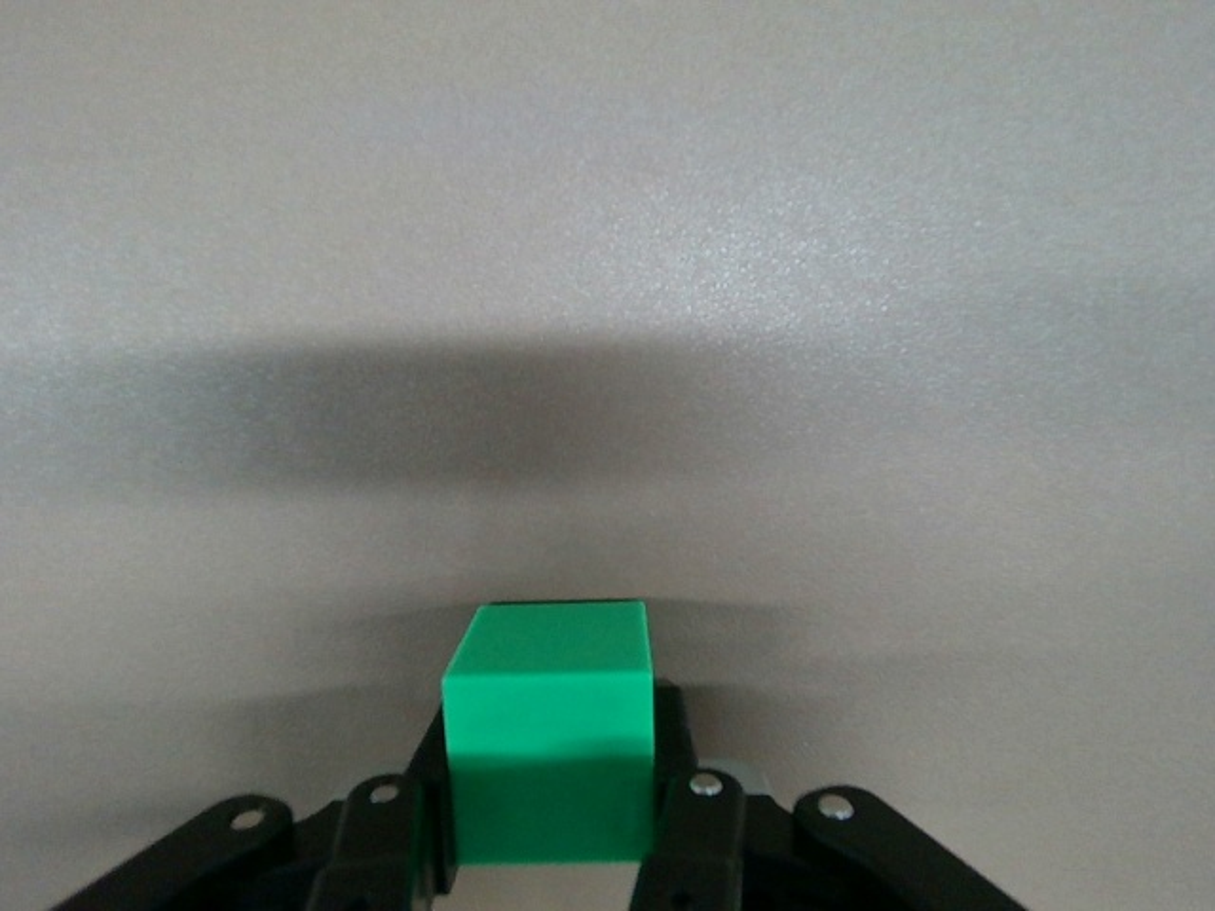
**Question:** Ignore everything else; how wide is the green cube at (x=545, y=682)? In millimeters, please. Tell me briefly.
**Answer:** The green cube at (x=545, y=682) has a width of 35mm.

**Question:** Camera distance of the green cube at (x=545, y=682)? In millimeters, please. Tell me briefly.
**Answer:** Looking through the camera, the green cube at (x=545, y=682) is about 124mm away.

